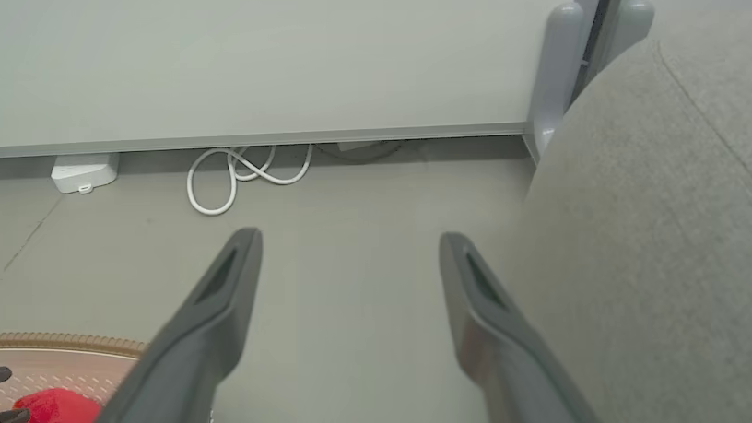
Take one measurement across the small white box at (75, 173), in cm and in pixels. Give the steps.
Actual size ≈ 10.0 cm
Edge pixels: (51, 175), (116, 172)
Size in the image = √((116 - 51)² + (175 - 172)²) = 65 px
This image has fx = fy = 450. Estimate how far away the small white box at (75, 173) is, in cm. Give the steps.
Distance = focal length × actual size / size in the image = 450 × 10.0 / 65 = 69.2 cm
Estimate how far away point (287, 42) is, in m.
0.56
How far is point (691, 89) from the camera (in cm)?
21.3
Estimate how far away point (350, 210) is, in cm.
65.5
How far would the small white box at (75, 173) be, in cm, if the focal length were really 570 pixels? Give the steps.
Distance = focal length × actual size / size in the image = 570 × 10.0 / 65 = 87.7 cm
